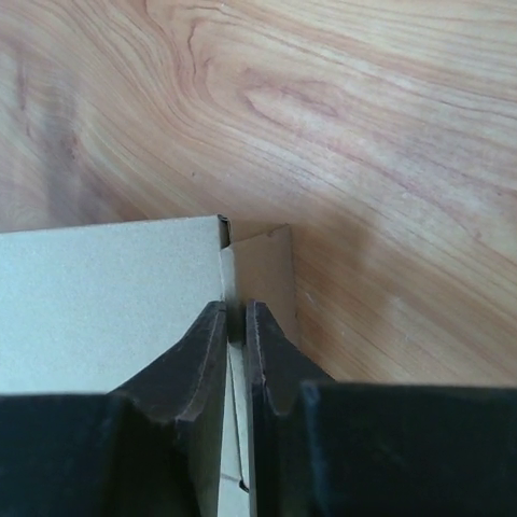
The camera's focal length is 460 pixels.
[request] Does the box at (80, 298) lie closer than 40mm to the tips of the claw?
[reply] No.
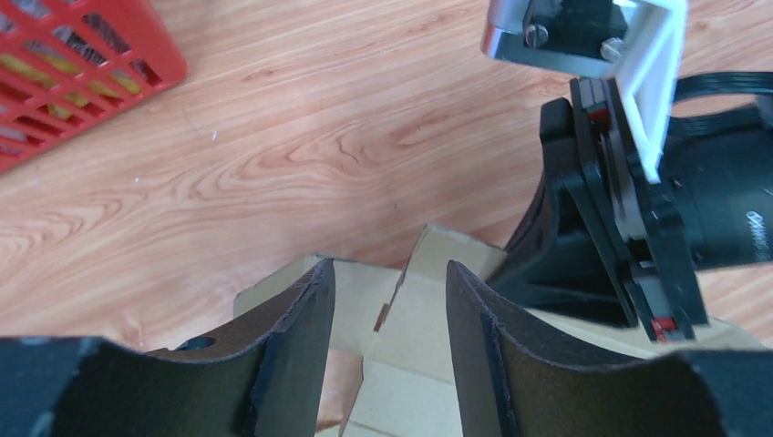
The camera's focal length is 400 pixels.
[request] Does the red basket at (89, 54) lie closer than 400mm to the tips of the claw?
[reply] Yes.
